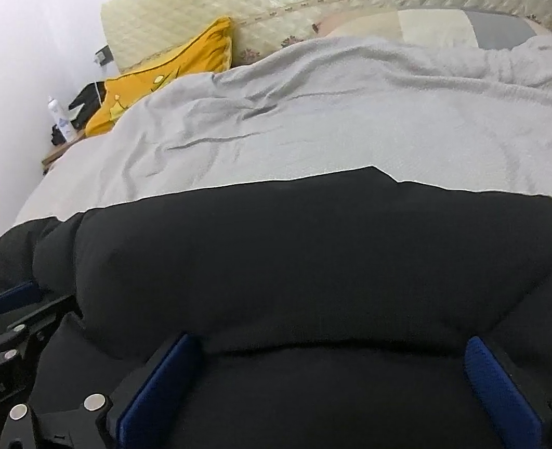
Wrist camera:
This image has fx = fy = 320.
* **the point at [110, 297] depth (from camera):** 0.13 m
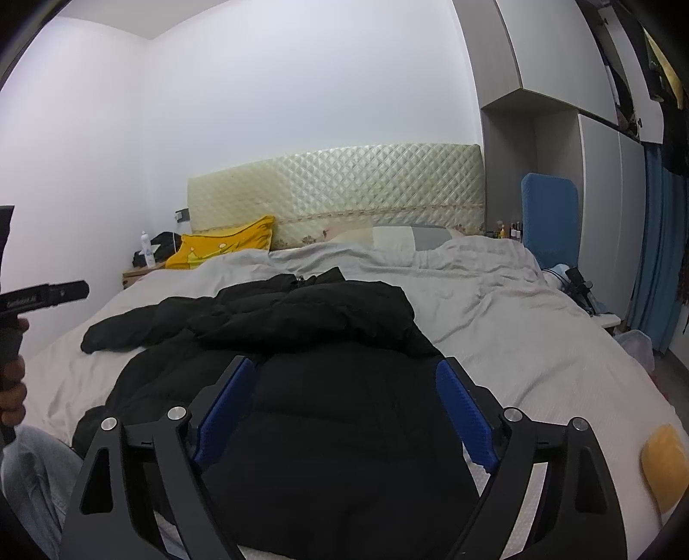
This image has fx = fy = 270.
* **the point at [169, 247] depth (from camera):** 1.47 m
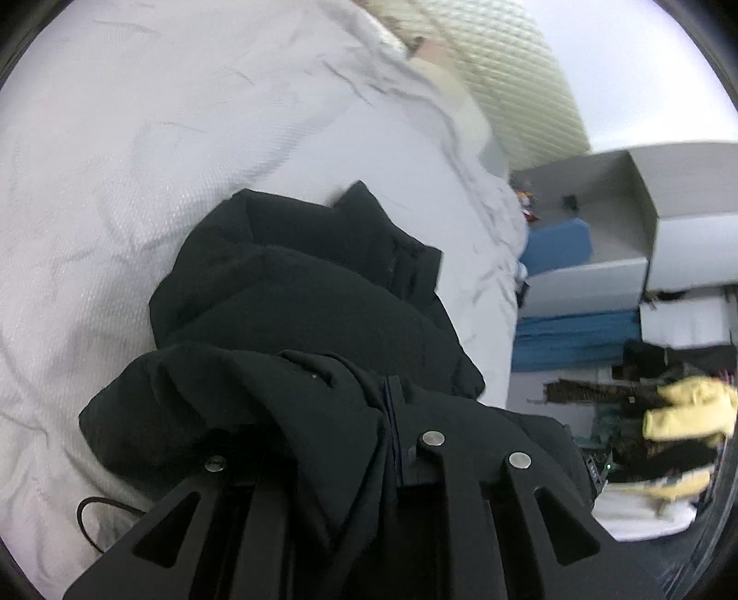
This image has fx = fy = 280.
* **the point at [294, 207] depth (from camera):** 0.32 m
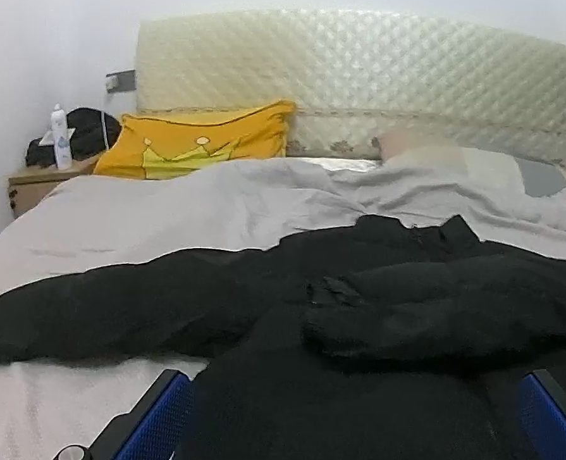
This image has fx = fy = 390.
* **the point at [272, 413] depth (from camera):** 0.34 m
